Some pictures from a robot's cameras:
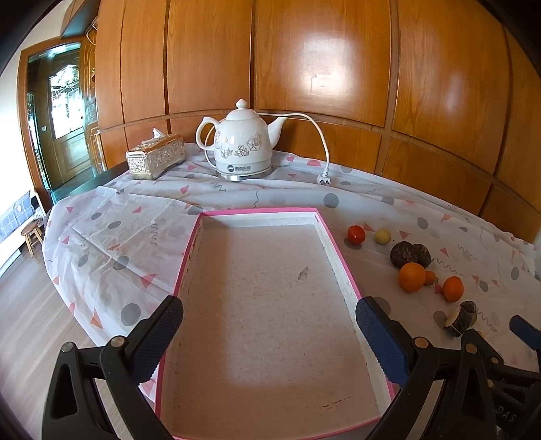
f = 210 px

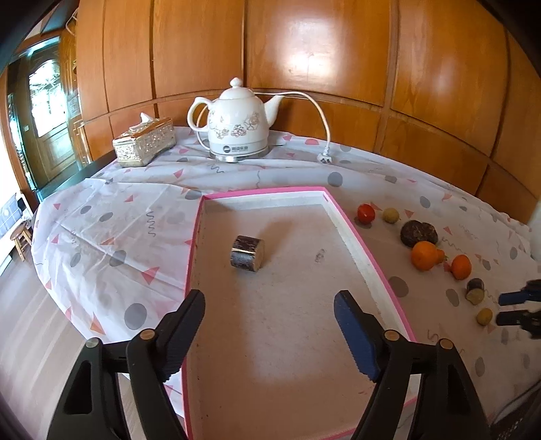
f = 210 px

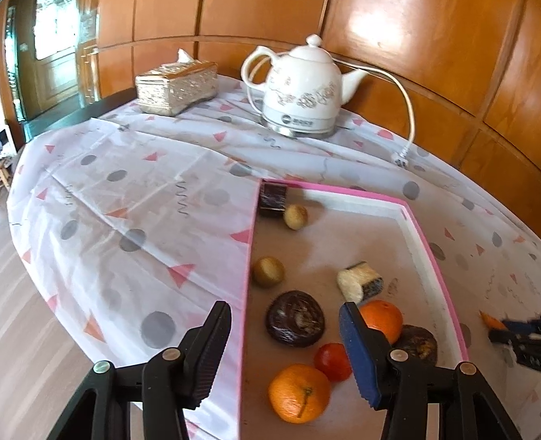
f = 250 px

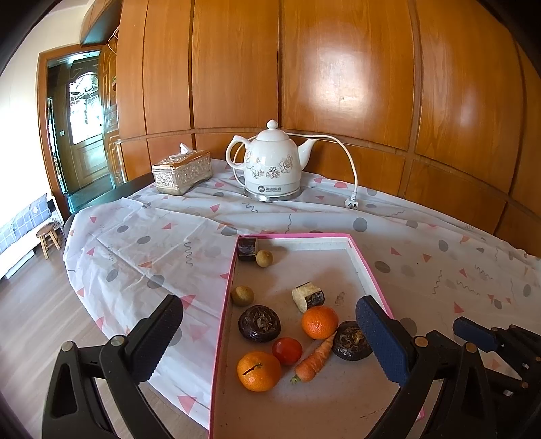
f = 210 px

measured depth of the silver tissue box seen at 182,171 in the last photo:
0.537 m.
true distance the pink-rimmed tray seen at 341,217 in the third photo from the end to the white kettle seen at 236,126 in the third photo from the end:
0.298 m.
